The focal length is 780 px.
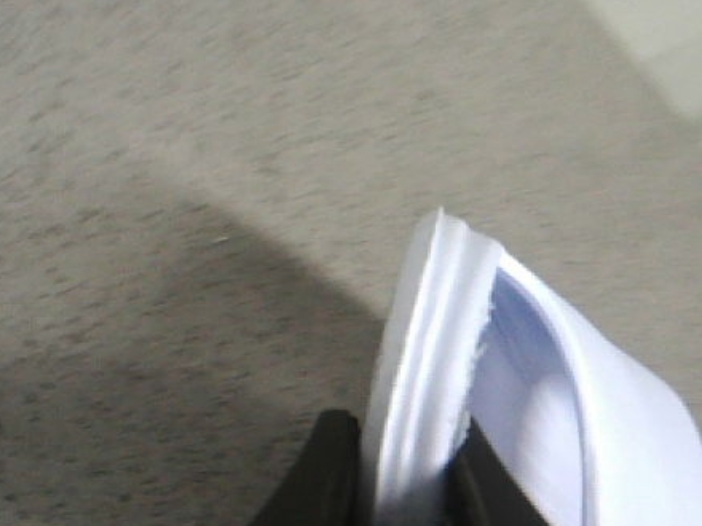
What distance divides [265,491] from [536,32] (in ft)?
0.968

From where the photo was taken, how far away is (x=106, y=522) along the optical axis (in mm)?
210

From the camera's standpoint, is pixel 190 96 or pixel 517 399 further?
pixel 190 96

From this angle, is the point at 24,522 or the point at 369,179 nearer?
the point at 24,522

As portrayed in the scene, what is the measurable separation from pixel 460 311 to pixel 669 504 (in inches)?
2.64

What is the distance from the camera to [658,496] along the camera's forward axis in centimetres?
13.7

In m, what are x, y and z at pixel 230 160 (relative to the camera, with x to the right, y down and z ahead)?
(-0.040, -0.034, 0.262)

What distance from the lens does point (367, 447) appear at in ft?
0.317

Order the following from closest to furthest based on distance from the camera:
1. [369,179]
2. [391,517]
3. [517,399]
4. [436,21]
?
1. [391,517]
2. [517,399]
3. [369,179]
4. [436,21]

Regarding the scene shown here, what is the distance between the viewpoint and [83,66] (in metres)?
0.232

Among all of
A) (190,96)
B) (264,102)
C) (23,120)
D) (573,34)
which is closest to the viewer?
(23,120)

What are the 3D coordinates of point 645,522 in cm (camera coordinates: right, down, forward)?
(5.0, 4.4, 13.3)

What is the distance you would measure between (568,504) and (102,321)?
0.428ft

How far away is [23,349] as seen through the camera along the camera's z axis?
0.204m

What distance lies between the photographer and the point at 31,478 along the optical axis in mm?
199

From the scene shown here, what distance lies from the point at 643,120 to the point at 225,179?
0.342 m

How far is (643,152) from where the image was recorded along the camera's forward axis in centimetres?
49.2

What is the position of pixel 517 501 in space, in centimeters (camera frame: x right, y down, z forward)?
(1.9, 2.7, 8.8)

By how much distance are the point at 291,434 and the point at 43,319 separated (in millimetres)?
86

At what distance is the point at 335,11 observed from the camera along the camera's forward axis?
1.028ft

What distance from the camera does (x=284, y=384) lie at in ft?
0.848

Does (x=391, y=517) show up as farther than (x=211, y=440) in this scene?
No

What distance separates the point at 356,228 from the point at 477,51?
0.137 metres
